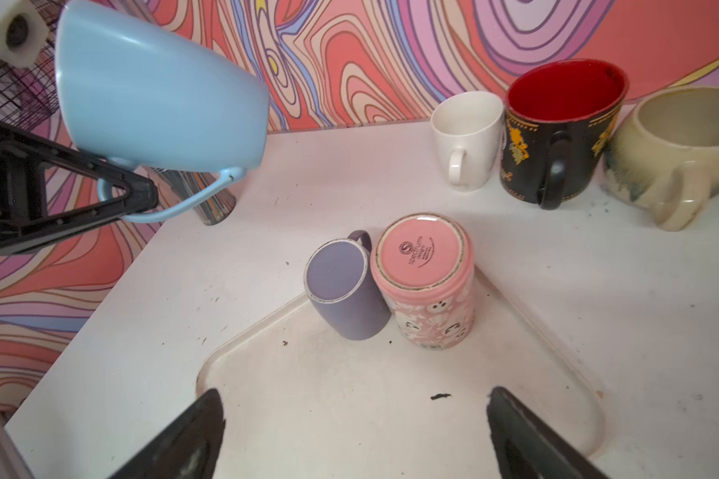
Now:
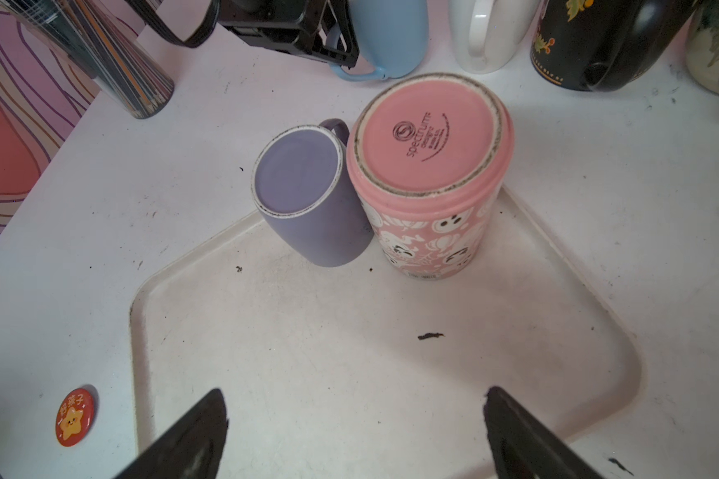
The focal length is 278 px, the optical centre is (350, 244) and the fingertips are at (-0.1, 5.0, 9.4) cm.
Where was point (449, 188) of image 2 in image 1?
[435, 284]
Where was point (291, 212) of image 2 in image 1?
[332, 299]
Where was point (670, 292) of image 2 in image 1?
[624, 357]
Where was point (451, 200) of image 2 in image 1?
[437, 291]
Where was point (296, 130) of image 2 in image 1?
[335, 242]
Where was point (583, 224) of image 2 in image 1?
[551, 304]
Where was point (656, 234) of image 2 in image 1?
[607, 310]
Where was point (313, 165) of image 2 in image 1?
[346, 267]
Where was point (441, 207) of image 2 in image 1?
[432, 296]
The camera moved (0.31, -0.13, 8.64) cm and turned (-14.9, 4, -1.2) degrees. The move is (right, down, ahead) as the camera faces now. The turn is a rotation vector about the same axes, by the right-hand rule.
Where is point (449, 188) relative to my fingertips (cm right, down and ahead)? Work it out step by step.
In image 1: (435, 284)
Lens distortion: small
With the camera's turn undone = (435, 284) rotated by (14.9, -4, 1.2) degrees = (414, 213)
Disparity in x = 414 - 449 = -35 px
Pixels from centre = 414 - 350 = 64 px
Depth = (focal length * move right - pixels from centre * move ahead) / disparity = (278 * 0.31 - 64 * 8.64) / (-35) = (86.18 - 552.96) / (-35) = -466.78 / (-35) = 13.3 cm
Right of the camera = (x - centre x) * depth / focal length = (449 - 350) * 13.3 / 278 = 4.7 cm
Down from the camera = (y - centre y) * depth / focal length = (188 - 244) * 13.3 / 278 = -2.7 cm
From the fingertips = (right, down, depth) - fingertips = (4.7, -2.7, 13.3) - (-0.1, 5.0, 9.4) = (4.8, -7.7, 3.9) cm
Between the fingers? no
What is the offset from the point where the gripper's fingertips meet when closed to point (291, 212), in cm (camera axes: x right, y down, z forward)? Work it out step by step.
In image 1: (332, 299)
Lens distortion: small
With the camera's turn undone = (332, 299) rotated by (14.9, -4, 1.2) degrees = (312, 225)
Disparity in x = 312 - 291 = 21 px
Pixels from centre = 312 - 350 = -38 px
Depth = (focal length * move right - pixels from centre * move ahead) / disparity = (278 * 0.31 - (-38) * 8.64) / 21 = (86.18 - (-328.32)) / 21 = 414.5 / 21 = 19.7 cm
Right of the camera: about -4.2 cm
Down from the camera: about -2.1 cm
From the fingertips = (right, down, depth) - fingertips = (-4.2, -2.1, 19.7) - (-0.1, 5.0, 9.4) = (-4.1, -7.1, 10.3) cm
Between the fingers? no
